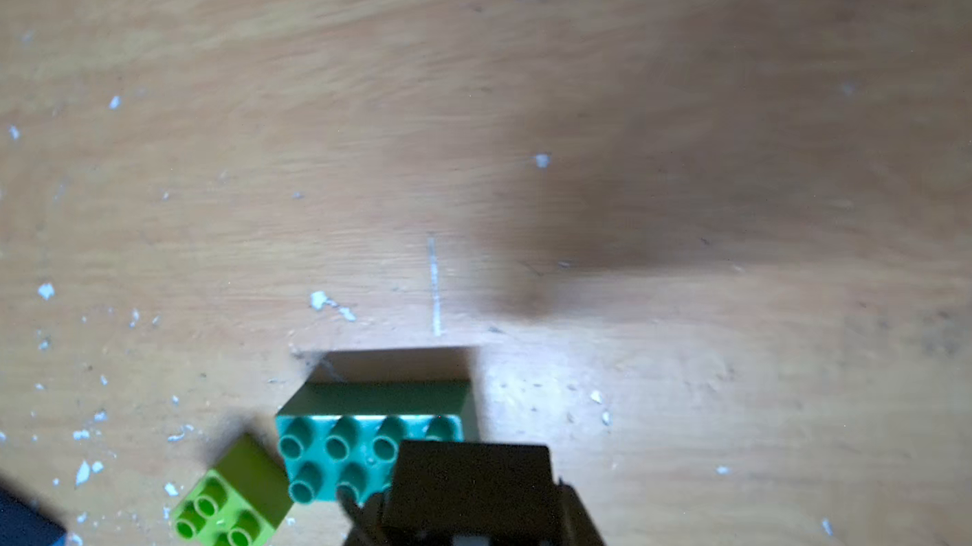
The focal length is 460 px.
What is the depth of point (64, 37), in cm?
15.1
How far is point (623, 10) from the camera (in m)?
0.117
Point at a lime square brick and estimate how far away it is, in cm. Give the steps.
Location: (230, 511)
Edge pixels: (204, 475), (269, 538)
Size in the image = √((269 − 204)² + (538 − 475)²) = 91 px
True size ≈ 3.1 cm
Depth = focal length × true size ÷ size in the image = 460 × 3.1 ÷ 91 = 15.7 cm
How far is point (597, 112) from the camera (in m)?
0.124
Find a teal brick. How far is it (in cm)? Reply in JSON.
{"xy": [345, 425], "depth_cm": 14.4}
